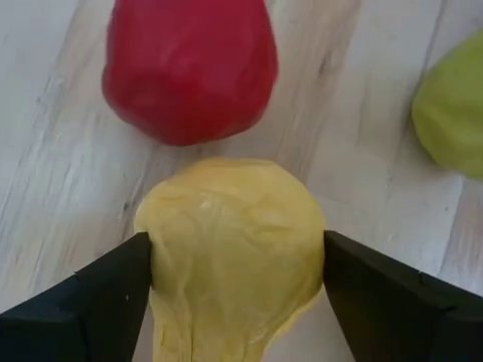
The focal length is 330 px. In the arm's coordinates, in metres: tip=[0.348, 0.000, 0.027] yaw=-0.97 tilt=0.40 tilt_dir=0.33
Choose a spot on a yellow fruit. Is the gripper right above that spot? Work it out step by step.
Yellow fruit: pixel (233, 251)
Where the gripper would land: (240, 240)
Gap right in the picture ≈ -0.004 m
Gap up in the picture ≈ -0.001 m
Picture right, in the arm's axes = (cos(yaw), sin(yaw)) = (cos(-0.97), sin(-0.97)) = (0.565, -0.825)
Picture up, in the arm's axes = (-sin(yaw), cos(yaw)) = (0.825, 0.565)
Move = gap right * picture right + gap up * picture up = -0.004 * (0.565, -0.825) + (-0.001) * (0.825, 0.565) = (-0.003, 0.003) m
Target = tip + move = (0.348, 0.000) + (-0.003, 0.003) = (0.345, 0.003) m
Length of the move = sqrt((-0.003)^2 + 0.003^2) = 0.004 m
Lined up (within 0.02 m)? 0.004 < 0.02, so yes
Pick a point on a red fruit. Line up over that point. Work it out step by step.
Red fruit: pixel (187, 65)
Where the gripper would land: (240, 240)
Gap right in the picture ≈ -0.017 m
Gap up in the picture ≈ 0.054 m
Picture right, in the arm's axes = (cos(yaw), sin(yaw)) = (cos(-0.97), sin(-0.97)) = (0.565, -0.825)
Picture up, in the arm's axes = (-sin(yaw), cos(yaw)) = (0.825, 0.565)
Move = gap right * picture right + gap up * picture up = -0.017 * (0.565, -0.825) + 0.054 * (0.825, 0.565) = (0.035, 0.045) m
Target = tip + move = (0.348, 0.000) + (0.035, 0.045) = (0.383, 0.045) m
Length of the move = sqrt(0.035^2 + 0.045^2) = 0.057 m
Lined up before the move (within 0.02 m)? 0.057 >= 0.02, so no
